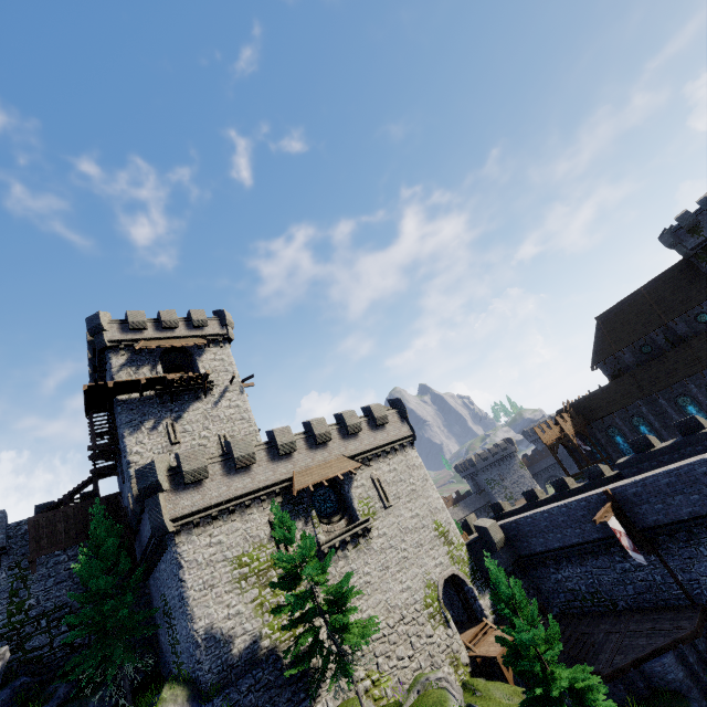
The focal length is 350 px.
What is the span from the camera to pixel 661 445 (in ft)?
78.2

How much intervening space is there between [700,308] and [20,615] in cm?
6626

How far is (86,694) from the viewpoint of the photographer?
2070 cm

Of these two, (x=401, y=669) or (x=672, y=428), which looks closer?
(x=401, y=669)

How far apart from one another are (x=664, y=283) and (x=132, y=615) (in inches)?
2388

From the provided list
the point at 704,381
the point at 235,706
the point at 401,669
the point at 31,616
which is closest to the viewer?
the point at 235,706

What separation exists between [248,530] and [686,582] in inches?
1018

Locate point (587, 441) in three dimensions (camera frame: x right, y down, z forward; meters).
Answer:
(30.57, 11.49, 46.25)

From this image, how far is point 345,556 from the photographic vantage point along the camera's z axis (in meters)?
22.8

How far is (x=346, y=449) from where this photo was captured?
1066 inches

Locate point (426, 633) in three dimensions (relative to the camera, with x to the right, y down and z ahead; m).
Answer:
(4.61, 17.56, 22.17)

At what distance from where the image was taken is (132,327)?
29.8m

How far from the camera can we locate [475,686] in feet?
66.6

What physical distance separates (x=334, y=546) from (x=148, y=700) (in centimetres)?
1165

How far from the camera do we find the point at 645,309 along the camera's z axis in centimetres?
4356

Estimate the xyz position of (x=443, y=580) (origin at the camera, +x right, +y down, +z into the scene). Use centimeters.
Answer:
(638, 1608, 2505)

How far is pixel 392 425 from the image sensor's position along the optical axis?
30734mm

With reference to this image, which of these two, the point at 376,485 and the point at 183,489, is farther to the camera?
the point at 376,485

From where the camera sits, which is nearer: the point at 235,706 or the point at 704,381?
the point at 235,706

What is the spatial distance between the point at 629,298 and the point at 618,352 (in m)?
7.43

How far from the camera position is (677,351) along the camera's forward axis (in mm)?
39438

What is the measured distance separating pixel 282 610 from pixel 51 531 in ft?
70.4

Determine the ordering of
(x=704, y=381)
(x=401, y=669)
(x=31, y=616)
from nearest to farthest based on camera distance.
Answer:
1. (x=401, y=669)
2. (x=31, y=616)
3. (x=704, y=381)
